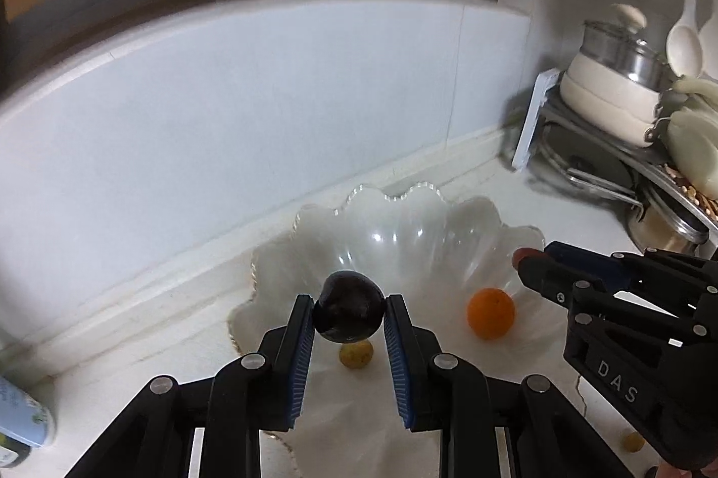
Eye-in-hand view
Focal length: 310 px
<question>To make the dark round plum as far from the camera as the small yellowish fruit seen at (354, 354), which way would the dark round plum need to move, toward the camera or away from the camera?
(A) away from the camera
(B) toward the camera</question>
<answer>(A) away from the camera</answer>
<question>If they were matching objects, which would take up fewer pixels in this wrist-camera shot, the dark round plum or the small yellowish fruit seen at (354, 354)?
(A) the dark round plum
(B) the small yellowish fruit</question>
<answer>(B) the small yellowish fruit</answer>
